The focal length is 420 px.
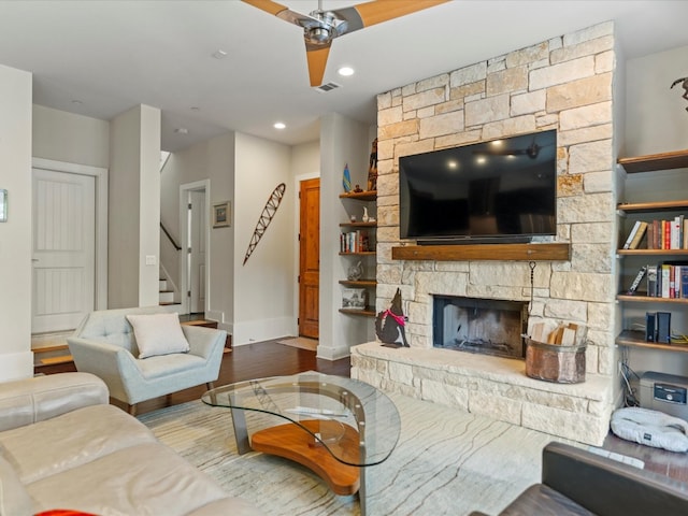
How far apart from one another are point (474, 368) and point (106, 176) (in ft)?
15.8

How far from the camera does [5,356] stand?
374 centimetres

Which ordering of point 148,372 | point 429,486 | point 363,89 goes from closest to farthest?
1. point 429,486
2. point 148,372
3. point 363,89

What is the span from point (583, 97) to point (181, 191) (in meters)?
5.61

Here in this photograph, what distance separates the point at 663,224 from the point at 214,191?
5.10 metres

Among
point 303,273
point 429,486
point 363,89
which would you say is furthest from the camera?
point 303,273

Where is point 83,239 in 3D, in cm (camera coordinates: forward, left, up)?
(517, 320, 23)

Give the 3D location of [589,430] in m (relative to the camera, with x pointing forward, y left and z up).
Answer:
(2.66, -1.55, -1.09)

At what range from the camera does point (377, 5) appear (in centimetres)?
208

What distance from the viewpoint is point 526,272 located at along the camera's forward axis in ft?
10.9

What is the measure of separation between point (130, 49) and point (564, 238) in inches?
145

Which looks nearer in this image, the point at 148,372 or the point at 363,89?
the point at 148,372

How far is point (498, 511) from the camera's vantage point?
1963 mm

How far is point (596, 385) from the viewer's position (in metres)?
2.76

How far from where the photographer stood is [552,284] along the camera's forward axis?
10.5 feet

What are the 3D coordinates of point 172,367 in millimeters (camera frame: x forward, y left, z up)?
(2967, 1206, -768)

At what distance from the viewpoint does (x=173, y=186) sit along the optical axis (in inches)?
269

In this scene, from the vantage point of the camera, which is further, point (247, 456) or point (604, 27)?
point (604, 27)

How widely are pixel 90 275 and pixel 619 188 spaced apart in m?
5.66

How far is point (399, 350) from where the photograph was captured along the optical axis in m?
3.76

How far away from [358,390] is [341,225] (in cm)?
264

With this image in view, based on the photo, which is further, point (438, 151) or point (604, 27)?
point (438, 151)

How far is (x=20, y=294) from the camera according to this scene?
3.83m
